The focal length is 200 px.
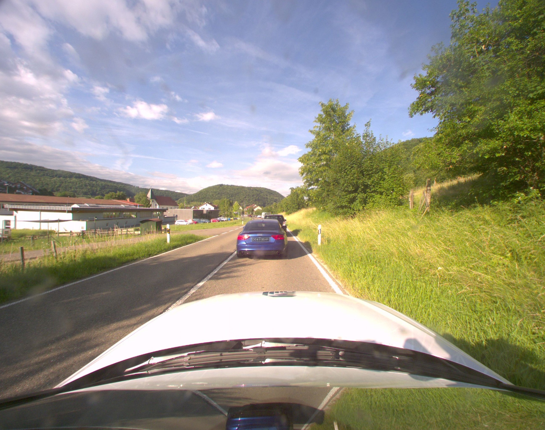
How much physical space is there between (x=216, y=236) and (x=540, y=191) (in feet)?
50.5

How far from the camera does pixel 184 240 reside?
37.0ft

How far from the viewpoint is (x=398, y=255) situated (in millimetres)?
5688

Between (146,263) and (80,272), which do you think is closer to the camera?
(80,272)

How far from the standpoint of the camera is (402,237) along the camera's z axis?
6708 millimetres

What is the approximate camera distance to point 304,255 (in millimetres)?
7712

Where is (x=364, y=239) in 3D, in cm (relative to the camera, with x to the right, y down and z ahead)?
(307, 88, 712)

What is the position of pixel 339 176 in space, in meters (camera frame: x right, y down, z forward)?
(5.38, -3.11, 17.40)

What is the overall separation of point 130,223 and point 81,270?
60.9 metres

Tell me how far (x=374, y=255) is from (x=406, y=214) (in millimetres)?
5041

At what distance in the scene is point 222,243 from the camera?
37.3 feet

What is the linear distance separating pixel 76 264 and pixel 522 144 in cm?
1289

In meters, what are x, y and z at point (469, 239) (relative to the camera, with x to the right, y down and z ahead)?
(4.81, 0.64, 5.08)

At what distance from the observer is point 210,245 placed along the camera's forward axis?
1031 cm

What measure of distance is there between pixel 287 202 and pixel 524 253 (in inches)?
2358

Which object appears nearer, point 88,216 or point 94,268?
point 94,268

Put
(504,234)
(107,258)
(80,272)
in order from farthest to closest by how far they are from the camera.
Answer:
1. (107,258)
2. (80,272)
3. (504,234)

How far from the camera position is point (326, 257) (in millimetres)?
6793

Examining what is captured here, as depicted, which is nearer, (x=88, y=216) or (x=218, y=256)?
(x=218, y=256)

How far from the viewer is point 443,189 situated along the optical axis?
50.3 feet

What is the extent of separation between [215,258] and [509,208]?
9.52m

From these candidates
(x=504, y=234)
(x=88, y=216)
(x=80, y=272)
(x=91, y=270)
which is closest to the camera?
(x=504, y=234)

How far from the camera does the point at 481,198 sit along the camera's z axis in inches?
327
